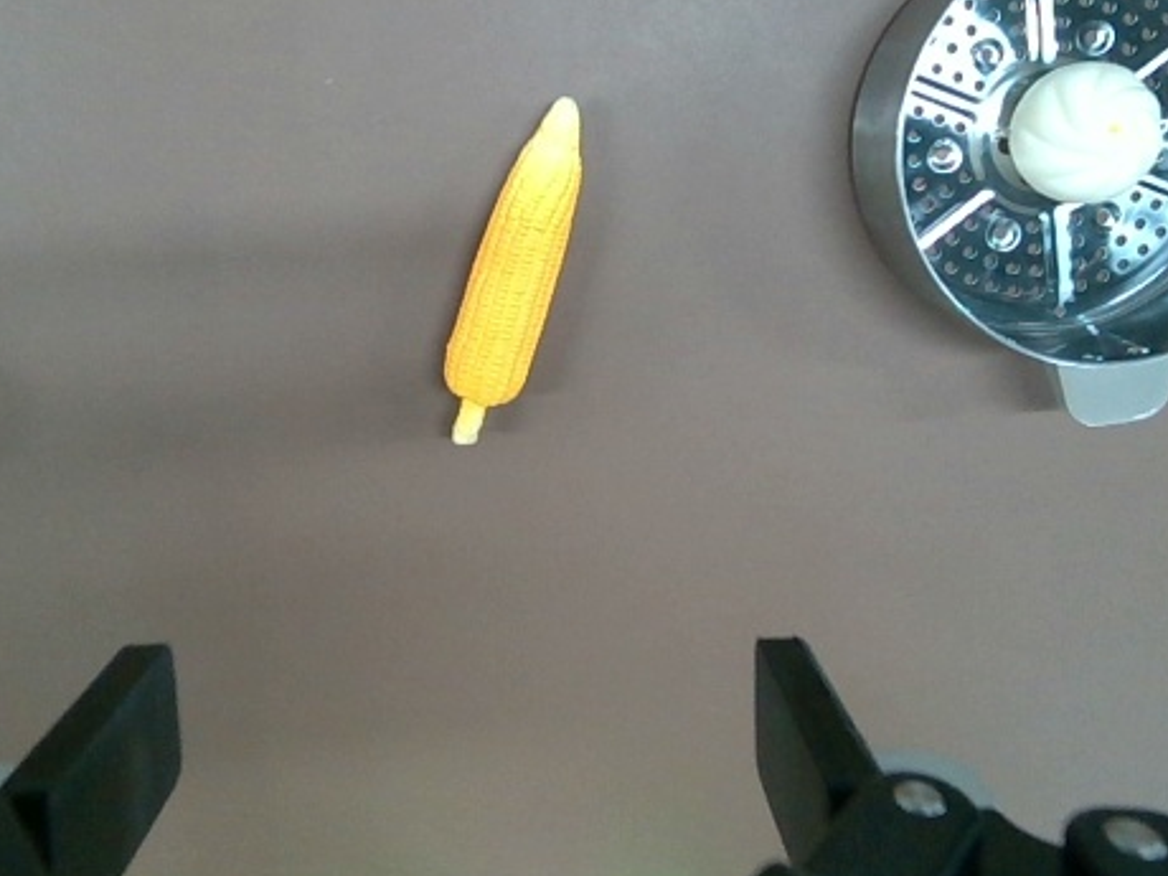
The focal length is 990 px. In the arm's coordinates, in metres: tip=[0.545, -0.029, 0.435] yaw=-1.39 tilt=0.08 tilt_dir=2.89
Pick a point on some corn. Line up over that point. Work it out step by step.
Corn: pixel (514, 270)
Spot straight below the gripper: (530, 273)
Error right in the picture ≈ -0.009 m
Error up in the picture ≈ 0.003 m
Picture right, in the arm's axes = (cos(yaw), sin(yaw)) = (cos(-1.39), sin(-1.39)) = (0.180, -0.984)
Picture up, in the arm's axes = (-sin(yaw), cos(yaw)) = (0.984, 0.180)
Move = error right · picture right + error up · picture up = -0.009 · (0.180, -0.984) + 0.003 · (0.984, 0.180) = (0.001, 0.009) m
Target = tip + move = (0.545, -0.029) + (0.001, 0.009) = (0.546, -0.020) m
Distance to move = √(0.001² + 0.009²) = 0.009 m
Lined up before the move (within 0.02 m)? 0.009 < 0.02, so yes
